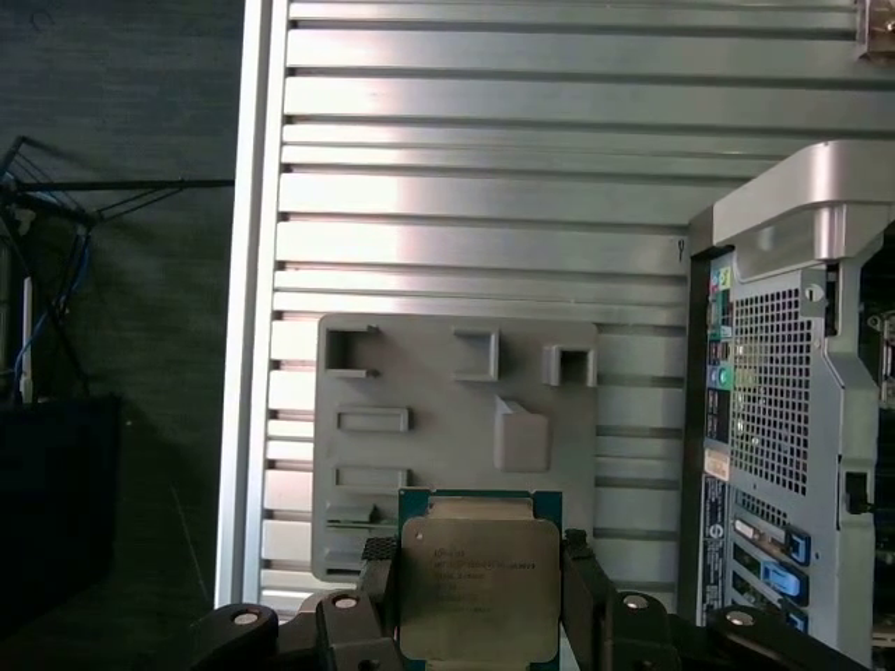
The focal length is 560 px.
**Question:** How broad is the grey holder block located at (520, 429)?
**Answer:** About 2.8 cm

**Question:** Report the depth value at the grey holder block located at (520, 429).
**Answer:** About 29.0 cm

